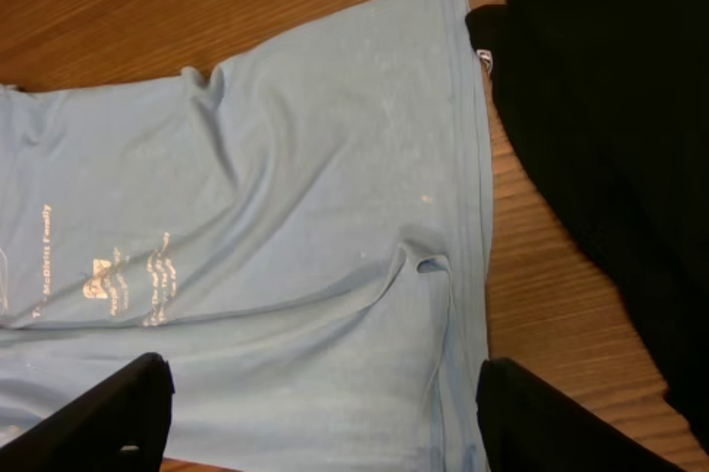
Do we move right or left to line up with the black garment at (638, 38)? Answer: Right!
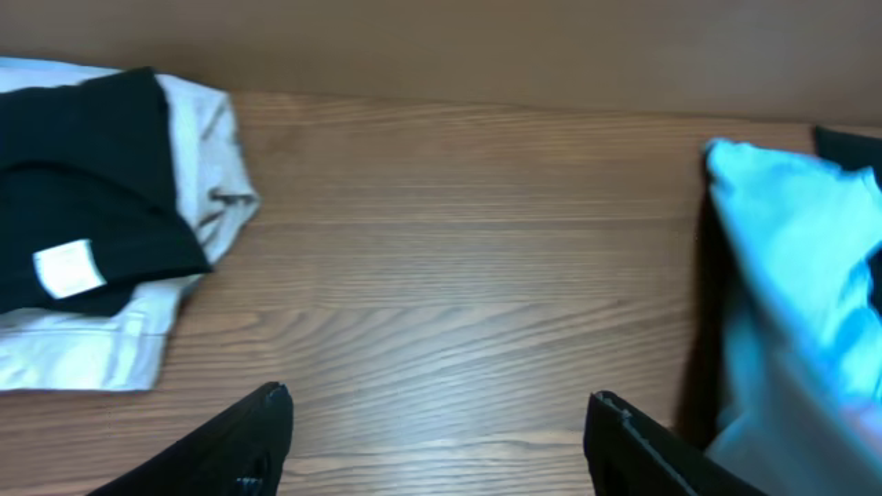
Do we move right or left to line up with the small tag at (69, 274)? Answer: Left!
